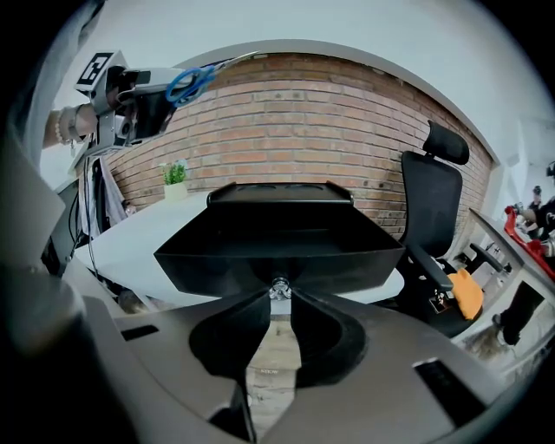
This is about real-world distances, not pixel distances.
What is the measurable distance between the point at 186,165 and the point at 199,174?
5.98 inches

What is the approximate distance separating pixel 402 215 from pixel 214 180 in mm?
1221

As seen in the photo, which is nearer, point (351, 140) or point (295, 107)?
point (295, 107)

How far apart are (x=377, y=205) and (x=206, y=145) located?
1.040 m

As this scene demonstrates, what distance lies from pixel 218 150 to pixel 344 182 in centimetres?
69.5

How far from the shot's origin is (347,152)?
58.0 cm

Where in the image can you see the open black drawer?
(278, 251)

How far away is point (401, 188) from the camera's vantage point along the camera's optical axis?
0.632 metres

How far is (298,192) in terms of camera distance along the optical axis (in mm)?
246

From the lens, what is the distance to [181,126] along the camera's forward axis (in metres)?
0.532

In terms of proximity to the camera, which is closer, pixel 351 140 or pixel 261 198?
pixel 261 198

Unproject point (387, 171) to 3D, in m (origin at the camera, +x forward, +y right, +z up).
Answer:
(0.599, 0.610, 0.308)

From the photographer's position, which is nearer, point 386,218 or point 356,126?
point 356,126

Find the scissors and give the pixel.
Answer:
(192, 81)

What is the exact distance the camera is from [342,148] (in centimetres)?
57.3

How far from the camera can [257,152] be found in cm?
60.4

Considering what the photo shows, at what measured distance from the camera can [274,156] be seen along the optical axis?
611 millimetres

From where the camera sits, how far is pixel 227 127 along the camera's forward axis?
0.549 m

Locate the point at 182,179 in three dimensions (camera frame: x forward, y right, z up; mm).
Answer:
(519, -460, 217)
